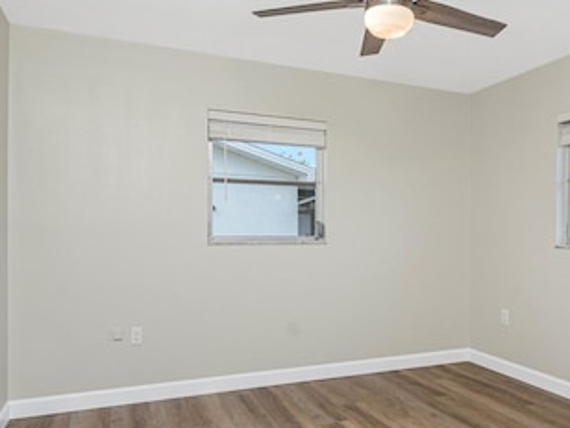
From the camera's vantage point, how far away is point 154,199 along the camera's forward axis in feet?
12.0

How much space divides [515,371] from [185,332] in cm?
253

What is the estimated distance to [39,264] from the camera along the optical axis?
344 centimetres

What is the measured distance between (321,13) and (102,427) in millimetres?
2742

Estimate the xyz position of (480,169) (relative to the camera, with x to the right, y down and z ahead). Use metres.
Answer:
(1.73, -0.39, 4.30)

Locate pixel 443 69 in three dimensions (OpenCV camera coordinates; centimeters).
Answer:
(124, -112, 384)

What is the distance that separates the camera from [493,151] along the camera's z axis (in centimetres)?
415

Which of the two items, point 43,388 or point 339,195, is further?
point 339,195

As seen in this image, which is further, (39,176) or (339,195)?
(339,195)

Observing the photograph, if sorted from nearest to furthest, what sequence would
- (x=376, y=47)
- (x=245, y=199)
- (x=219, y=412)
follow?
(x=376, y=47), (x=219, y=412), (x=245, y=199)

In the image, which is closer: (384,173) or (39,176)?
(39,176)

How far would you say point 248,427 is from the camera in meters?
3.03

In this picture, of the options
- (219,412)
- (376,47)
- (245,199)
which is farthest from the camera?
(245,199)

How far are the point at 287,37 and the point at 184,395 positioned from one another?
8.29ft

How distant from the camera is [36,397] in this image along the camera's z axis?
3.40 metres

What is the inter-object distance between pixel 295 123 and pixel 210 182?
0.80 metres

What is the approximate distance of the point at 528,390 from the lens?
137 inches

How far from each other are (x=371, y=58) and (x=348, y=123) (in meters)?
0.59

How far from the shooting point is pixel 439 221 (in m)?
4.35

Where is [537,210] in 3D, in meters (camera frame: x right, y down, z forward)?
(1.93, -0.03, 3.64)

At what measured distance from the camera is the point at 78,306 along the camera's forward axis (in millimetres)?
3496

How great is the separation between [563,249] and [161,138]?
2938 millimetres

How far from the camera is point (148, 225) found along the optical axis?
3.64 metres
